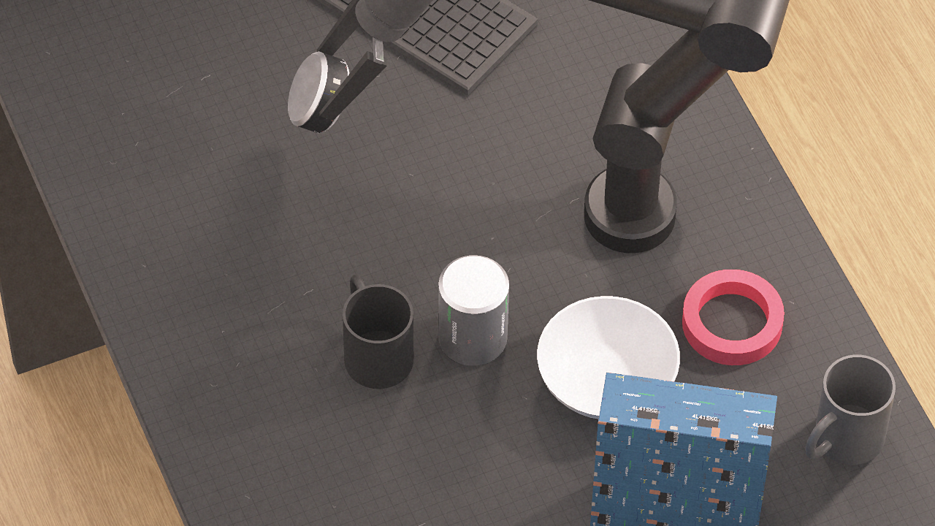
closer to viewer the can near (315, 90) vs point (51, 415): The can near (315, 90)
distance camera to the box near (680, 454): 3.52 m
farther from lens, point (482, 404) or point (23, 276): Point (23, 276)
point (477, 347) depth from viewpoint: 3.74 m
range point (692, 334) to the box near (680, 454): 0.28 m
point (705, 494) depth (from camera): 3.58 m
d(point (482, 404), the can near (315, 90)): 0.39 m
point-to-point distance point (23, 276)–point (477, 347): 0.98 m
